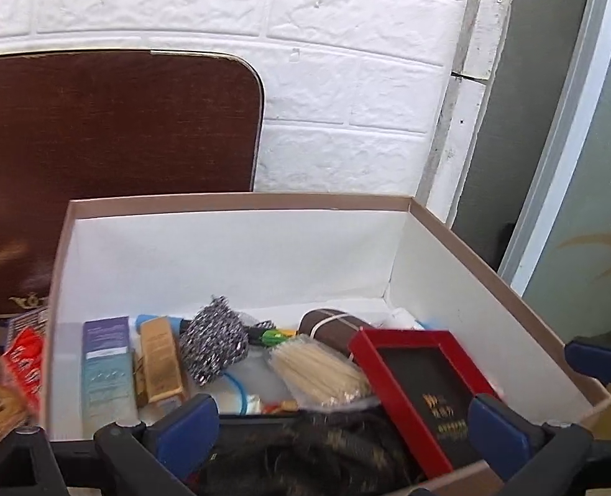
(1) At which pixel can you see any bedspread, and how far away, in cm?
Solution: This photo doesn't show any bedspread.
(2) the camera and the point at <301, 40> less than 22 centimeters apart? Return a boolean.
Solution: False
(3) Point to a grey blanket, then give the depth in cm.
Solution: I don't see the grey blanket anywhere in the frame.
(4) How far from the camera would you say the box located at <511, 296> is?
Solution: Around 31.5 centimeters
